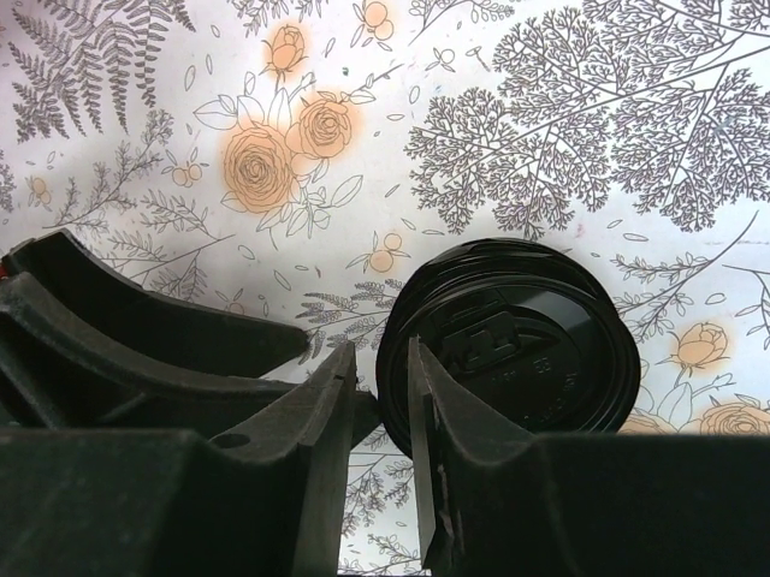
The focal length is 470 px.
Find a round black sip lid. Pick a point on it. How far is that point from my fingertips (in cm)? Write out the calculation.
Where the fingertips would meet: at (381, 354), depth ≈ 14.9 cm
Round black sip lid: at (520, 323), depth ≈ 17.7 cm
Forward = object depth - fingertip depth = 17.7 - 14.9 = 2.8 cm
Right of the fingertips ≈ 5.2 cm
Down from the fingertips ≈ -0.8 cm
Total distance = sqrt(forward^2 + right^2 + down^2) = sqrt(2.8^2 + 5.2^2 + (-0.8)^2) = 6.0 cm
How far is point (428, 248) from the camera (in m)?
0.216
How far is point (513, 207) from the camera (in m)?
0.201
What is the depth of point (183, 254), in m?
0.260
